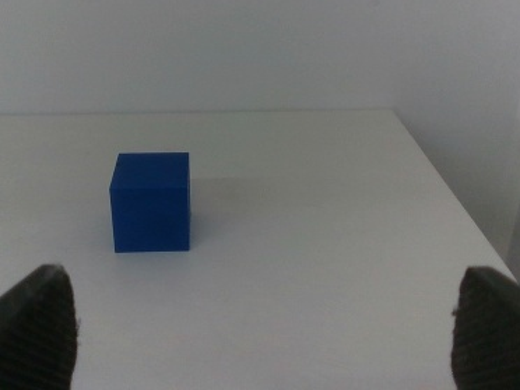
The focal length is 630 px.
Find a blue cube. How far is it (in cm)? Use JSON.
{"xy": [148, 182], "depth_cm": 40.9}
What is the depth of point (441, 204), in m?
0.486
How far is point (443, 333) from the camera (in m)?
0.352
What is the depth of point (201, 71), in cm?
64.2
